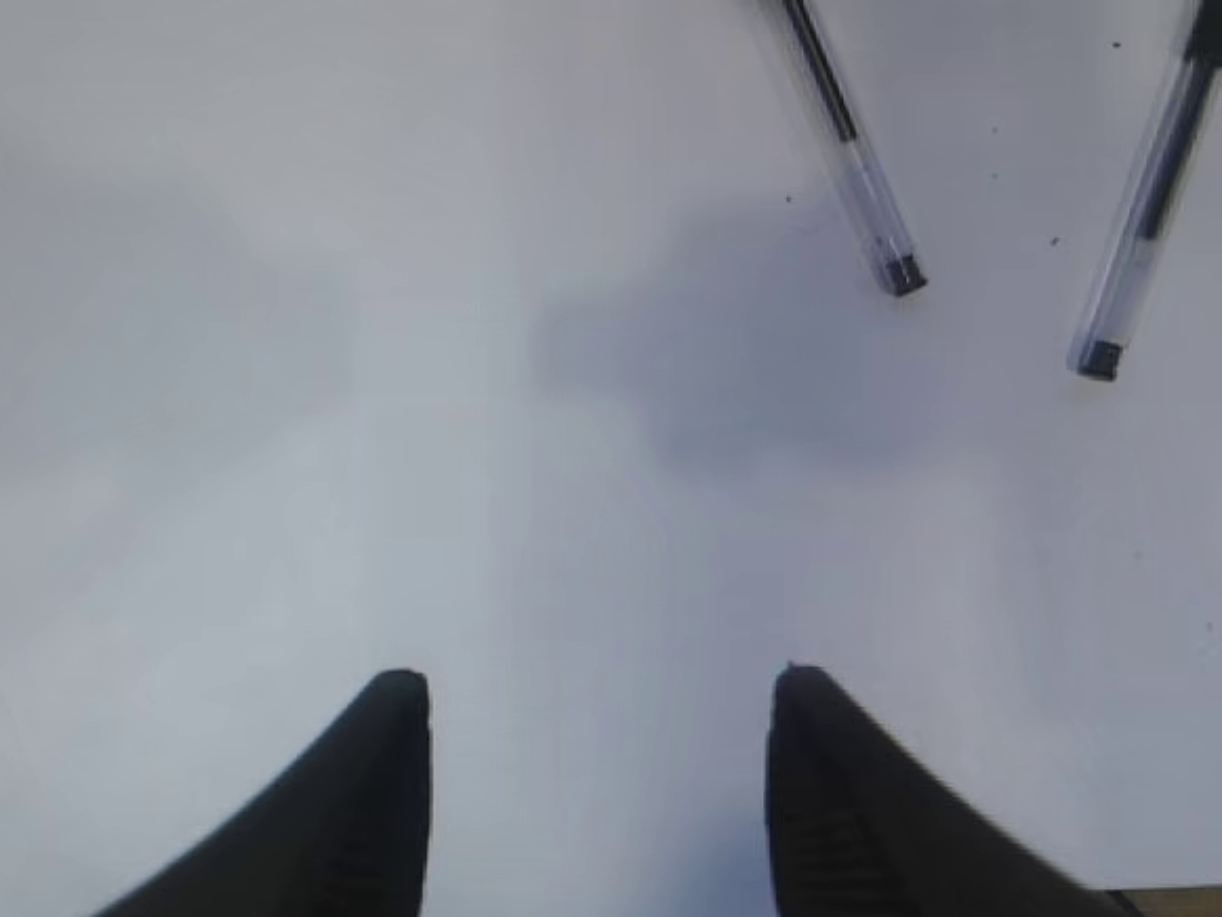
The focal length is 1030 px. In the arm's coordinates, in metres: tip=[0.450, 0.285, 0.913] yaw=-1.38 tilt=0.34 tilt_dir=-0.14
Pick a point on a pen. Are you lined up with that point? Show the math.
Pen: at (1141, 219)
Where the gripper would land: (531, 569)
Gap right in the image ≈ 0.155 m
Gap up in the image ≈ 0.090 m
Image right, in the arm's axes = (cos(yaw), sin(yaw)) = (cos(-1.38), sin(-1.38)) = (0.190, -0.982)
Image up, in the arm's axes = (-sin(yaw), cos(yaw)) = (0.982, 0.190)
Move = gap right * image right + gap up * image up = 0.155 * (0.190, -0.982) + 0.090 * (0.982, 0.190) = (0.118, -0.135) m
Goal = tip + move = (0.450, 0.285) + (0.118, -0.135) = (0.568, 0.150) m
Length of the move = sqrt(0.118^2 + (-0.135)^2) = 0.179 m
Lined up (within 0.02 m)? 0.179 >= 0.02, so no
